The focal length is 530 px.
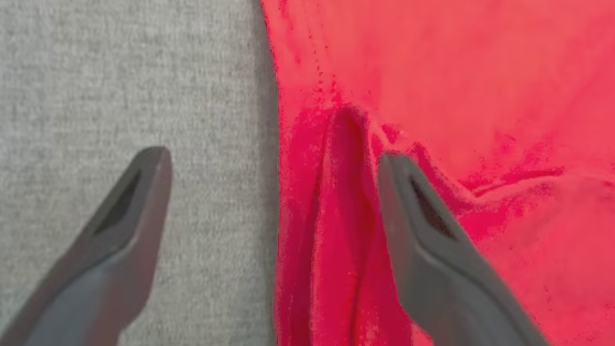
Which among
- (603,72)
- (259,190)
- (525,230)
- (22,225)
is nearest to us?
(22,225)

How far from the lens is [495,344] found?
2.75 inches

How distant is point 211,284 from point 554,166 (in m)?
0.12

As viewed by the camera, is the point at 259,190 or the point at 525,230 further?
the point at 525,230

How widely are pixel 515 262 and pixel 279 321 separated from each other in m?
0.08

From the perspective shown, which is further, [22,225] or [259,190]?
[259,190]

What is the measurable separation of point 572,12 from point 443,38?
6.4 centimetres

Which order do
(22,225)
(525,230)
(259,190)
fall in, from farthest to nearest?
(525,230)
(259,190)
(22,225)

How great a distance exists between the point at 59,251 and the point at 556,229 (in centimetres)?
15.0

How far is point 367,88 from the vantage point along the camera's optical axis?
0.515 feet

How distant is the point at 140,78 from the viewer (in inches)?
5.18

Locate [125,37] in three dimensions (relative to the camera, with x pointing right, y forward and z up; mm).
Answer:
(-47, 131, 35)

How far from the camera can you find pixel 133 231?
7.9 cm

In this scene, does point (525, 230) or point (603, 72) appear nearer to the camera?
point (525, 230)

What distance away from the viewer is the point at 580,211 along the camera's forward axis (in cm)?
18.3

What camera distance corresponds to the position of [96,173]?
12.5 centimetres

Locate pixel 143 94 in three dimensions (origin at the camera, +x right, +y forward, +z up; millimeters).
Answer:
(-42, 131, 21)

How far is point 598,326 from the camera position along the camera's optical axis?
7.46 inches

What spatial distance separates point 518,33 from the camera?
188mm

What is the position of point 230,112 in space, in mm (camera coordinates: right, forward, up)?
(-21, 141, 17)

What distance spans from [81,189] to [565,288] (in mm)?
155

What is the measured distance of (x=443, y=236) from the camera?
85mm

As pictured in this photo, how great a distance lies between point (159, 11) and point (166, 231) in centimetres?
5.9
